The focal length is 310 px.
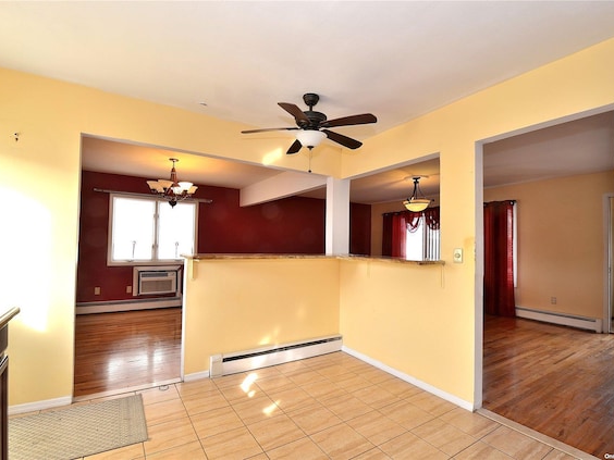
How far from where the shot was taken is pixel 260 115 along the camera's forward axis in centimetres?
294

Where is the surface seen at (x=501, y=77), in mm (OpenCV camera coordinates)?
(1394, -1098, 2298)

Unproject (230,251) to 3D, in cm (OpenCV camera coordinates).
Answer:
(-166, 47, 663)

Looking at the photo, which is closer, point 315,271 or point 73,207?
point 73,207

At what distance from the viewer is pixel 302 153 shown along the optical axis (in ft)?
11.6

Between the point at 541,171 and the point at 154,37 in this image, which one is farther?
the point at 541,171

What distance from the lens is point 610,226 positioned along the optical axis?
481cm

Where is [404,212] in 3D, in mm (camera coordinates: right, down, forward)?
(2280, -411, 7426)

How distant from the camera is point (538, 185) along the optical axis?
18.1 feet

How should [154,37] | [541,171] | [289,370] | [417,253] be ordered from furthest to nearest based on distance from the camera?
[417,253] > [541,171] > [289,370] > [154,37]

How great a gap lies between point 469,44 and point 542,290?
5134 millimetres

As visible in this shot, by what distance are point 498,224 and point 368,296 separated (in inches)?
150

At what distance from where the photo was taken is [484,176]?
5.27m

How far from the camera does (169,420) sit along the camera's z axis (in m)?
2.16

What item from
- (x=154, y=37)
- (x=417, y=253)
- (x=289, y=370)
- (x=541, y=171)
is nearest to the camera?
(x=154, y=37)

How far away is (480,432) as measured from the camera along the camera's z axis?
2.17 metres

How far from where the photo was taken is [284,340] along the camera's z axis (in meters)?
3.39

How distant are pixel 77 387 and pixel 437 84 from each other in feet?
12.5

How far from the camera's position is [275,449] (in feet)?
6.23

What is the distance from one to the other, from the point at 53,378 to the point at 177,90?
7.93 feet

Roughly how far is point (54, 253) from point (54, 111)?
3.58 feet

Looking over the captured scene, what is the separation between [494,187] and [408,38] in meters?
5.22
